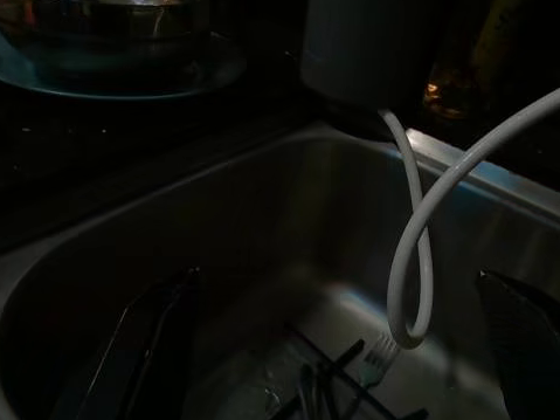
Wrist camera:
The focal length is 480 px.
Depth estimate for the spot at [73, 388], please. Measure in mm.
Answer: Approx. 72 millimeters.
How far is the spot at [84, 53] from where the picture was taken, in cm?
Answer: Approx. 33.0 centimeters.
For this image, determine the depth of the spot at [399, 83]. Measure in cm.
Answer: Approx. 41.0 centimeters.
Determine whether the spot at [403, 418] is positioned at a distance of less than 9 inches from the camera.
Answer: No.
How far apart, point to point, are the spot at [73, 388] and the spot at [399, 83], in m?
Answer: Approx. 0.390 meters.
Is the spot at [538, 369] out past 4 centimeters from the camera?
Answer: Yes.
